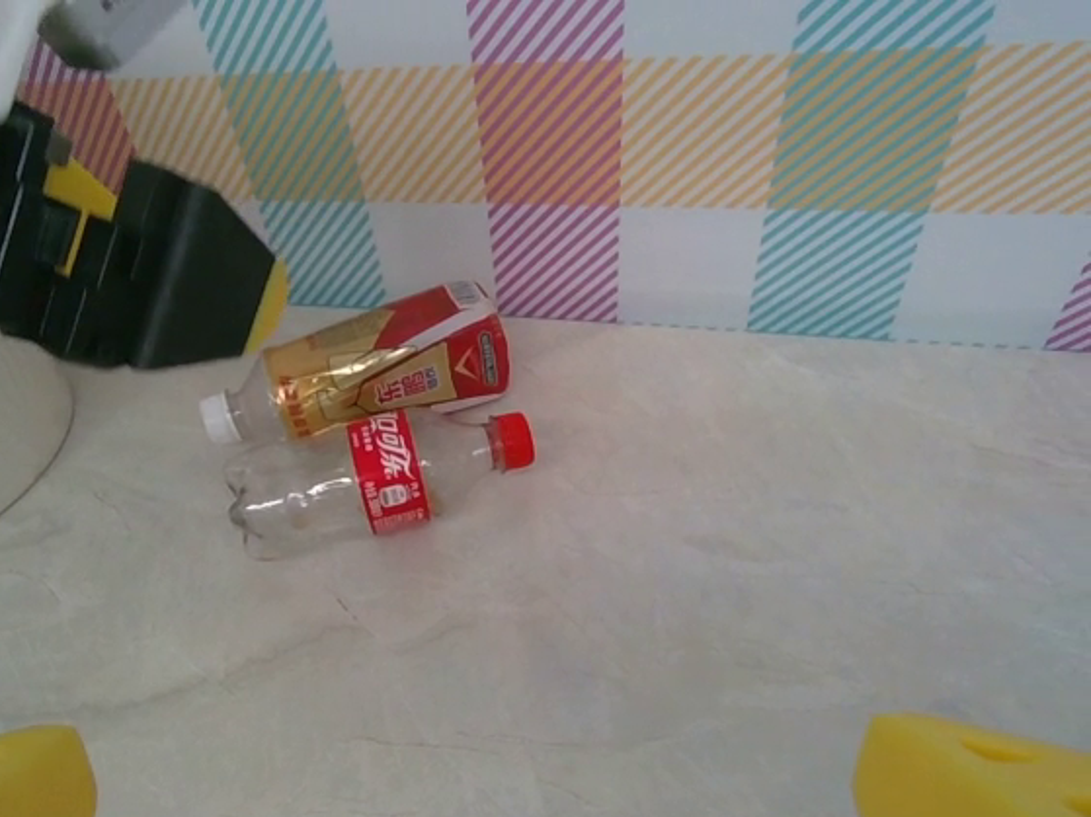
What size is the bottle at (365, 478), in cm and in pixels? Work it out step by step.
True size ≈ 15.9 cm
Edges: (231, 514), (531, 434)
Apparent size = √((531 − 231)² + (514 − 434)²) = 310 px
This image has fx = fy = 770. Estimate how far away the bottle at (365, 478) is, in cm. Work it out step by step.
Depth = focal length × true size ÷ apparent size = 770 × 15.9 ÷ 310 = 39.5 cm
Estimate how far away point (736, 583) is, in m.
0.371
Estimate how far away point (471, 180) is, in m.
0.500
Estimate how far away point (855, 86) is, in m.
0.401
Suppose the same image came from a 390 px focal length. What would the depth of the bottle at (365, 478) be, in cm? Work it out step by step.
Depth = focal length × true size ÷ apparent size = 390 × 15.9 ÷ 310 = 20.0 cm
